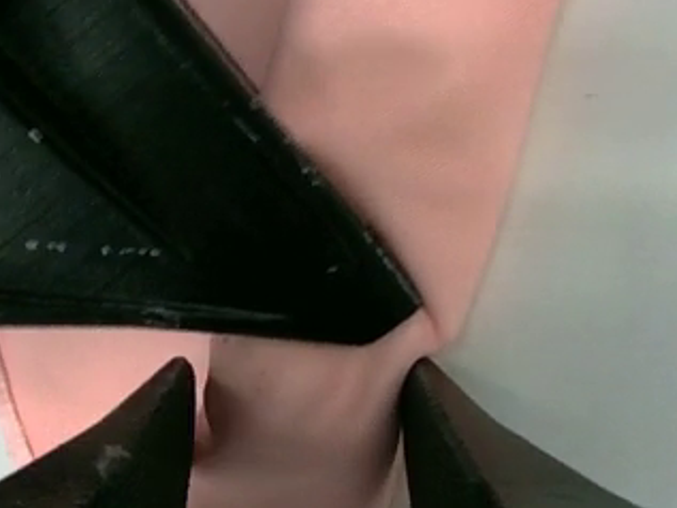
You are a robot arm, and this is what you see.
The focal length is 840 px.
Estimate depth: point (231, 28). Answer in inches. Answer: 6.7 in or so.
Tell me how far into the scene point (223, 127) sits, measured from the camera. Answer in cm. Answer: 11.1 cm from the camera.
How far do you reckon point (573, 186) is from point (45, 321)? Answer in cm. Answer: Estimated: 8.5 cm.
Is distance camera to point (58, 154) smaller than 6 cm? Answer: no
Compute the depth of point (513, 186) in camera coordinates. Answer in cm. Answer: 14.4 cm, roughly.
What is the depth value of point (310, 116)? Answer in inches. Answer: Its depth is about 5.5 in.
